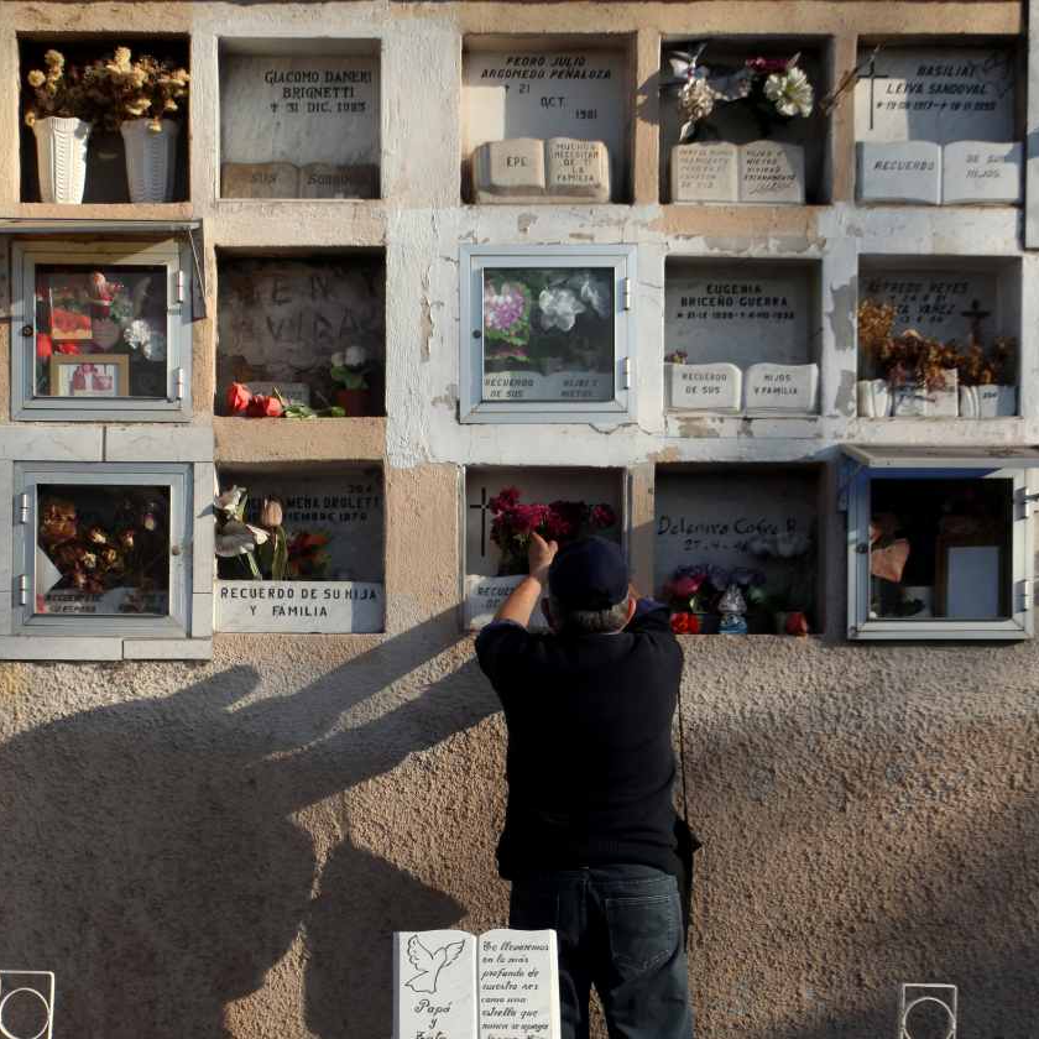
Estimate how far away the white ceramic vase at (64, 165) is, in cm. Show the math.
Edges: (60, 117), (60, 204)
Physical size ≈ 36.1 cm
Apparent size = 204 − 117 = 87 px
Focal length ≈ 1250 px
Depth = focal length × physical size / apparent size = 1250 × 36.1 / 87 = 518.7 cm
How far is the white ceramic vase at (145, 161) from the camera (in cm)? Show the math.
Edges: (148, 118), (148, 203)
Physical size ≈ 35.3 cm
Apparent size = 203 − 118 = 85 px
Depth = focal length × physical size / apparent size = 1250 × 35.3 / 85 = 519.1 cm
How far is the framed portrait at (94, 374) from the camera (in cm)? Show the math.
Edges: (49, 376), (129, 376)
Physical size ≈ 33.1 cm
Apparent size = 129 − 49 = 80 px
Depth = focal length × physical size / apparent size = 1250 × 33.1 / 80 = 517.2 cm
